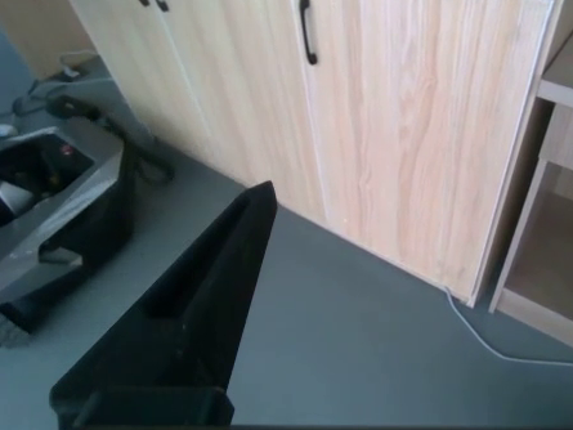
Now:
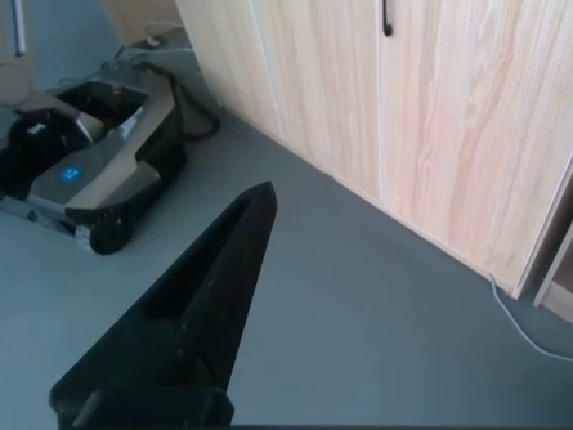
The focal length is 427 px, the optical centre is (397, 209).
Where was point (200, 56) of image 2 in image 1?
[123, 88]
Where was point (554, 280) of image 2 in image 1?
[505, 286]
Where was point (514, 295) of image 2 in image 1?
[469, 304]
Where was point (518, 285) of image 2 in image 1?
[472, 294]
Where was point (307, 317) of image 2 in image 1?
[263, 353]
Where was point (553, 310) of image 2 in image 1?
[508, 314]
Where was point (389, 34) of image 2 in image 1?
[314, 62]
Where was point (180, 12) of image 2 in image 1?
[95, 45]
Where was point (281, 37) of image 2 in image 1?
[205, 69]
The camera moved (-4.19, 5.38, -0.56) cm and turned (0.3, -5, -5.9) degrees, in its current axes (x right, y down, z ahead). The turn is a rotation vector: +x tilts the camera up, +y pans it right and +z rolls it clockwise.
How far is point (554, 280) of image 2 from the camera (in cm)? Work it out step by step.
Match in image 1: (505, 286)
Lens distortion: small
Without the rotation = (505, 286) rotated by (-0.3, 5, 5.9) degrees = (537, 303)
Shift in y = 303 - 280 = 23 px
Pixels from centre = 303 - 209 = 94 px
Depth = (focal length × move down - pixels from centre × move ahead) / shift = (427 × 5.38 - 94 × (-0.56)) / 23 = (2297.26 - (-52.64)) / 23 = 2349.9 / 23 = 102.2 cm
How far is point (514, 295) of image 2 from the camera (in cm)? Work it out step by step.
Match in image 1: (469, 304)
Lens distortion: small
Without the rotation = (469, 304) rotated by (-0.3, 5, 5.9) degrees = (497, 317)
Shift in y = 317 - 295 = 22 px
Pixels from centre = 317 - 209 = 108 px
Depth = (focal length × move down - pixels from centre × move ahead) / shift = (427 × 5.38 - 108 × (-0.56)) / 22 = (2297.26 - (-60.48)) / 22 = 2357.74 / 22 = 107.2 cm
